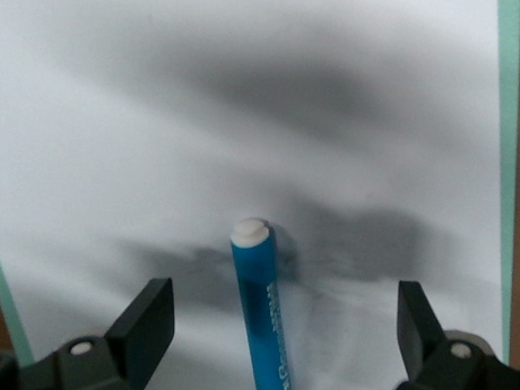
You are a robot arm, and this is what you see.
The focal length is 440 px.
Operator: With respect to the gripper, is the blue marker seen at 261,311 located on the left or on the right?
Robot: Should be left.
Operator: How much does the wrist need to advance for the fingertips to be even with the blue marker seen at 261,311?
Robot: 0.9 cm from the fingertips.
